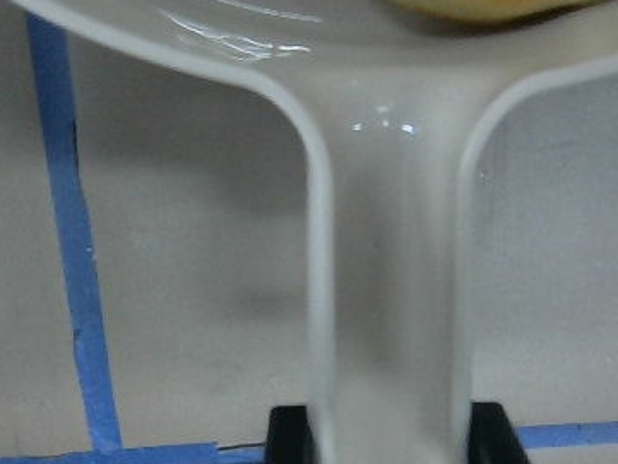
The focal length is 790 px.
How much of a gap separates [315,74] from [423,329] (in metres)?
0.054

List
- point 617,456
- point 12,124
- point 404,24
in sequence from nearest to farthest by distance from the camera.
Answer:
point 404,24, point 12,124, point 617,456

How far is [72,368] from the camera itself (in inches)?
9.94

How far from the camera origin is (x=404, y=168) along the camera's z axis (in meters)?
0.154

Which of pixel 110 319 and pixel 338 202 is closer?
pixel 338 202

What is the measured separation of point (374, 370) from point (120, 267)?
113 millimetres

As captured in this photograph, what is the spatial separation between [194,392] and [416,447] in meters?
0.119

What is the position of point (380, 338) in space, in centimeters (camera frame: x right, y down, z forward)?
(1.4, 2.1, 15.7)

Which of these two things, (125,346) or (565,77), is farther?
(125,346)

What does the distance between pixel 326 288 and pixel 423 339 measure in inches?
0.88

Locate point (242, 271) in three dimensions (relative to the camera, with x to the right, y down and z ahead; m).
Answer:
(-0.021, 0.012, 0.248)

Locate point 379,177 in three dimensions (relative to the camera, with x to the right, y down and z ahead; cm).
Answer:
(1.4, -1.1, 15.5)

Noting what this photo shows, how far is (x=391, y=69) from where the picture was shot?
155 mm

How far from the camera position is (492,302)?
258mm

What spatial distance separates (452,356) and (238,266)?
0.110 meters

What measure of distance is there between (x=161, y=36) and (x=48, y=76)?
82mm

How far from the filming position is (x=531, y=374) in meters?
0.267

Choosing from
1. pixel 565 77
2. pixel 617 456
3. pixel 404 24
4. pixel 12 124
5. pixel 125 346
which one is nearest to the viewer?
pixel 565 77

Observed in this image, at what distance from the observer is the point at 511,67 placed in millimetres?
149

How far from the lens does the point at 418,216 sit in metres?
0.154

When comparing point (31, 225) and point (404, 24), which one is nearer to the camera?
point (404, 24)

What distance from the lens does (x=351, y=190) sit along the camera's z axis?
0.506 feet

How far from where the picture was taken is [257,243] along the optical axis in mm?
246
